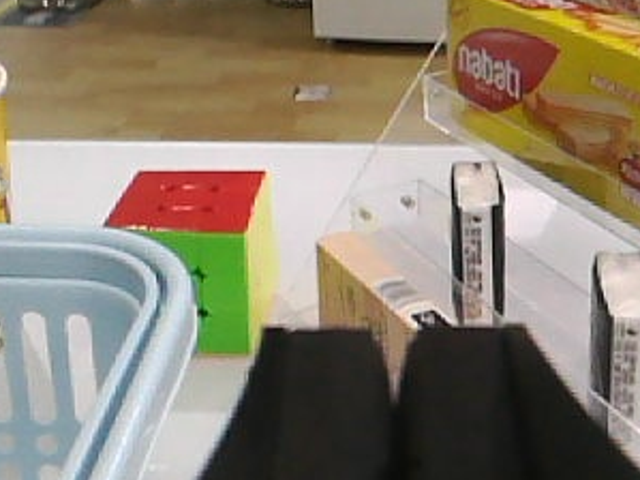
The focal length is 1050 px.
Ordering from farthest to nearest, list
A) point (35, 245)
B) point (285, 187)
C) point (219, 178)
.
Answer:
1. point (285, 187)
2. point (219, 178)
3. point (35, 245)

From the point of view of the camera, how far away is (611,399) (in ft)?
1.521

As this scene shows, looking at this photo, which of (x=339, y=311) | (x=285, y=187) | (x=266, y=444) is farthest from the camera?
(x=285, y=187)

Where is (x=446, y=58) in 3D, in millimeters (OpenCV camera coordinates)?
(77, -110, 635)

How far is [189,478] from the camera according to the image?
589 mm

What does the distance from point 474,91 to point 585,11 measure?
0.290 feet

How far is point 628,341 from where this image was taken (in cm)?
44.6

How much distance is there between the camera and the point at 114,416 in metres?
0.348

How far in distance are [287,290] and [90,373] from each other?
296 mm

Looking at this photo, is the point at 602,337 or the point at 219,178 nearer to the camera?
the point at 602,337

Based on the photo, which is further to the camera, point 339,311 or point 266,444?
point 339,311

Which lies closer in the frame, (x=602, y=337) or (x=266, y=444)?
(x=266, y=444)

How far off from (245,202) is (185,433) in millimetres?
145

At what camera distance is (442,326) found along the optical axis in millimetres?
113

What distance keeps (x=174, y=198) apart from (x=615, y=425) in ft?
1.088

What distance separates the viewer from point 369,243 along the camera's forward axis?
627mm

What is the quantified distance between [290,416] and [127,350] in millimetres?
285

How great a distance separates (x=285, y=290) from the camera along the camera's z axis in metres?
0.747

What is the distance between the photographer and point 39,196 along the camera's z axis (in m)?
0.905

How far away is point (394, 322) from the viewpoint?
22.21 inches

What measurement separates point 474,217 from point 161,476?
0.219 metres

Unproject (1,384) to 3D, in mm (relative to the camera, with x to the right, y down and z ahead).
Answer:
(-137, 61, 476)

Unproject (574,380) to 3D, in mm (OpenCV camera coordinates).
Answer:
(119, 65, 497)
